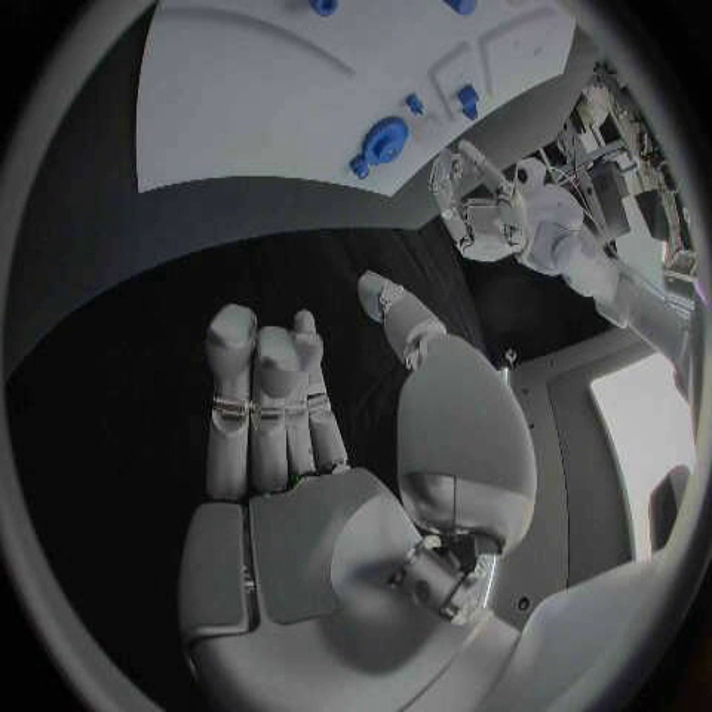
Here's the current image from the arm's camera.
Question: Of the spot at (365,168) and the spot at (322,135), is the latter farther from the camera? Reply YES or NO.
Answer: NO

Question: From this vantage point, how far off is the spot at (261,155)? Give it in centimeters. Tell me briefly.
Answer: Estimated at 13.4cm.

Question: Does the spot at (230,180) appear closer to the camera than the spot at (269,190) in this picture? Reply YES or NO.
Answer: YES

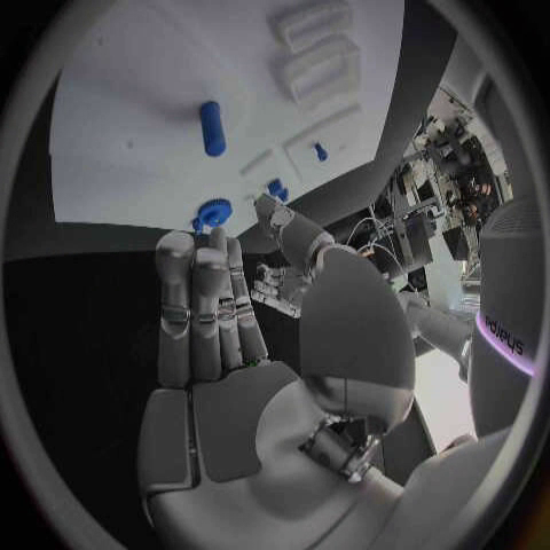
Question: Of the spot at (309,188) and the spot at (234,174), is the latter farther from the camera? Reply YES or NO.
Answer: NO

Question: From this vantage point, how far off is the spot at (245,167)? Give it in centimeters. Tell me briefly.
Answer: Estimated at 19.2cm.

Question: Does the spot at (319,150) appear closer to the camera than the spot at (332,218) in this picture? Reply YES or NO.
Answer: YES

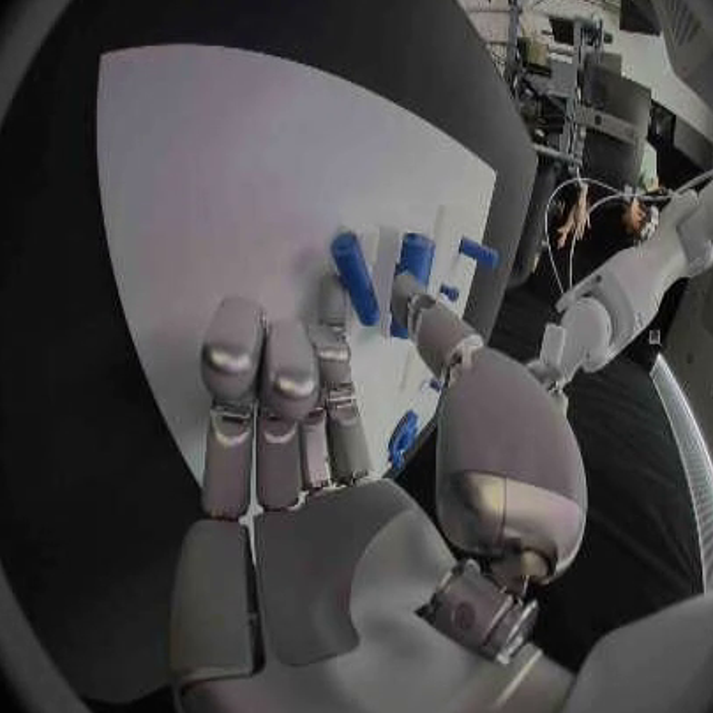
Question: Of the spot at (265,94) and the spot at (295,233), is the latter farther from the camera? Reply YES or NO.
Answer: YES

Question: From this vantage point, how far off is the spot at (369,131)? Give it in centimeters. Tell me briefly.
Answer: Estimated at 11.0cm.

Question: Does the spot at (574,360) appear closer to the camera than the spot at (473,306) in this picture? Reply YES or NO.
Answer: YES

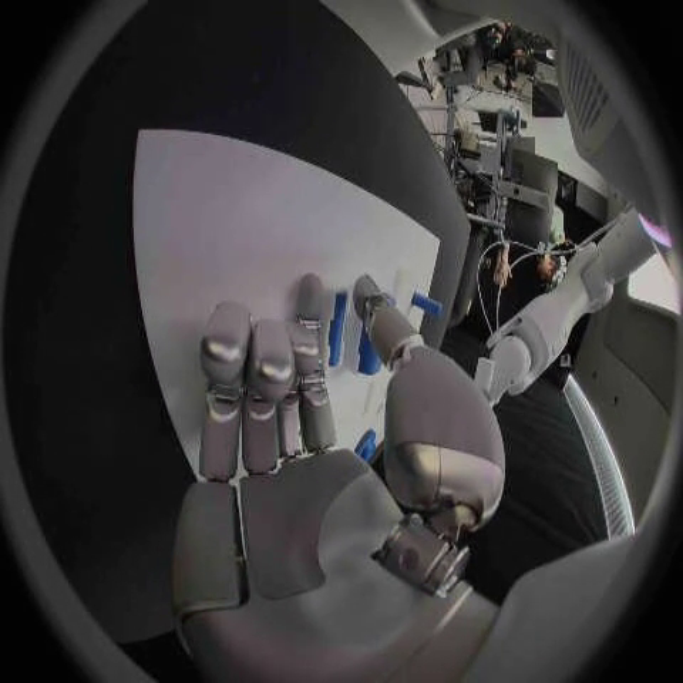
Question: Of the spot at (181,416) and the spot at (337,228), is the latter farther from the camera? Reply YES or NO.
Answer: YES

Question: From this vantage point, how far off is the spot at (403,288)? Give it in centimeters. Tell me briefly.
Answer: Estimated at 23.0cm.

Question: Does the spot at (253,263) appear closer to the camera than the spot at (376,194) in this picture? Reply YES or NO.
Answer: YES

